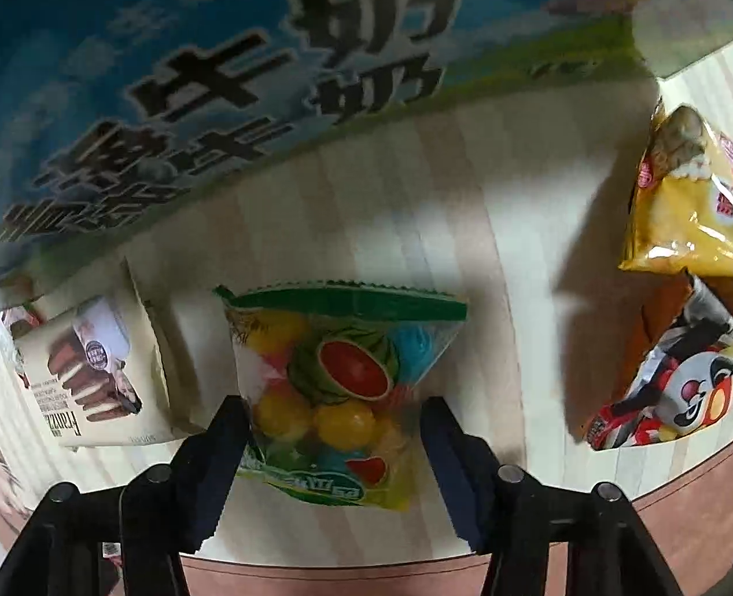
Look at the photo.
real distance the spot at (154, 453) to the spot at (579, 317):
0.204m.
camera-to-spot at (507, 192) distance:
0.111m.
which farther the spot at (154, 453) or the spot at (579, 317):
The spot at (154, 453).
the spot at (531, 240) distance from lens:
0.114m.
